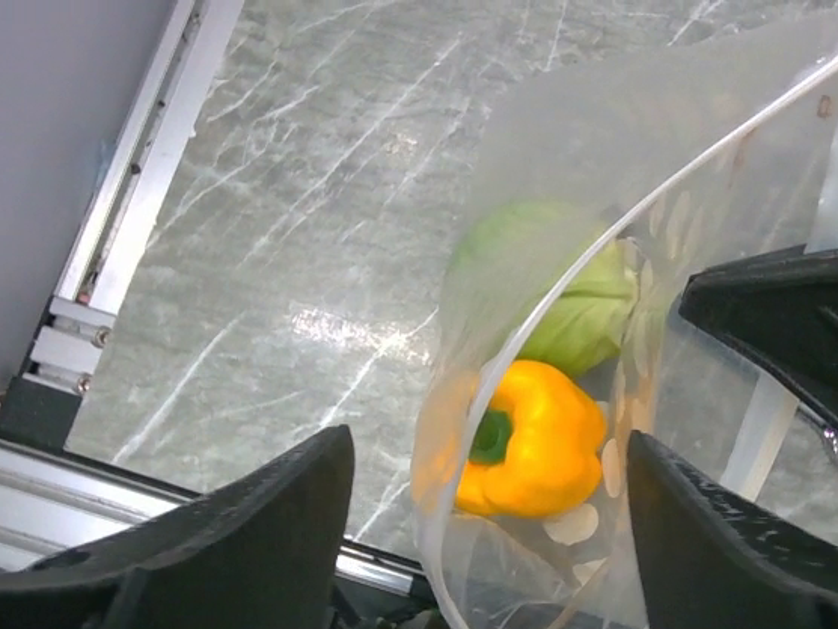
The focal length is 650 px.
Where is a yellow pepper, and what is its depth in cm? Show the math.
Location: (534, 468)
Endpoints: (518, 516), (564, 374)
Span in pixels = √((564 − 518)² + (516 − 374)²) = 149 px
True span ≈ 7.0 cm
Distance = focal length × true span / span in pixels = 650 × 7.0 / 149 = 30.5 cm
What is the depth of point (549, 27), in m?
0.42
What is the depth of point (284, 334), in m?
0.39
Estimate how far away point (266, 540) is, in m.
0.10
